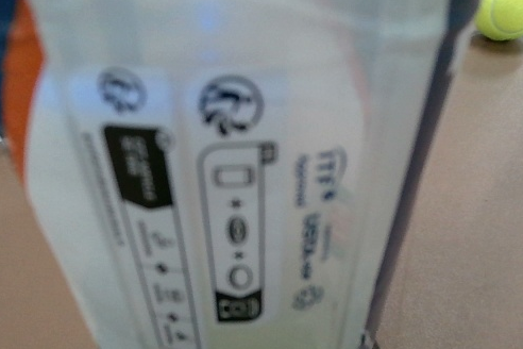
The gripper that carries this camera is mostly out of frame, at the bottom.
Distance the end effector must still advance to come level with the yellow-green tennis ball at 511,6? 25.4 cm.
How far is the yellow-green tennis ball at 511,6 from the tool's pointing line, up or down, in the wrist camera image? Up by 21.7 cm.
The yellow-green tennis ball at 511,6 right of the gripper? Yes.
